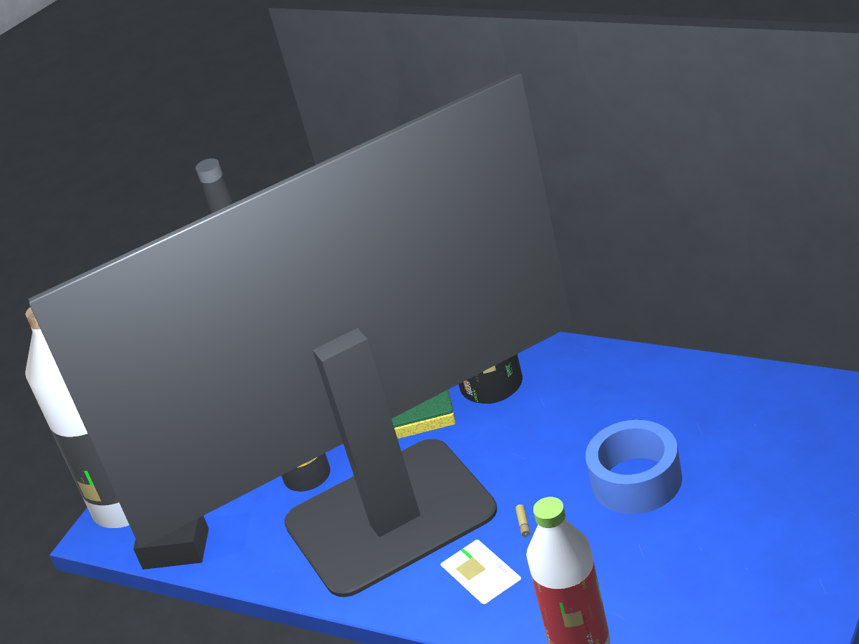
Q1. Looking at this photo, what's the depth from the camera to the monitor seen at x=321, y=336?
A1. Approx. 180 cm

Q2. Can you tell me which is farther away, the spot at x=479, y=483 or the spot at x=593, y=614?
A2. The spot at x=479, y=483

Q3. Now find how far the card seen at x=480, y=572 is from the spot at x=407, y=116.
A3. Approx. 76 cm

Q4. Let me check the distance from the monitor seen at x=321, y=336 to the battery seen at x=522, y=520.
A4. Approx. 33 cm

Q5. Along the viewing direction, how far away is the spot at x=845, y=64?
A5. Approx. 201 cm

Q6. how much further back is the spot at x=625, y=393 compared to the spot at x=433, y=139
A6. Approx. 32 cm

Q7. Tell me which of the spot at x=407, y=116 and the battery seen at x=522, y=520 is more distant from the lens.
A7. The spot at x=407, y=116

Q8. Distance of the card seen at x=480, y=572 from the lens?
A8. Approx. 188 cm

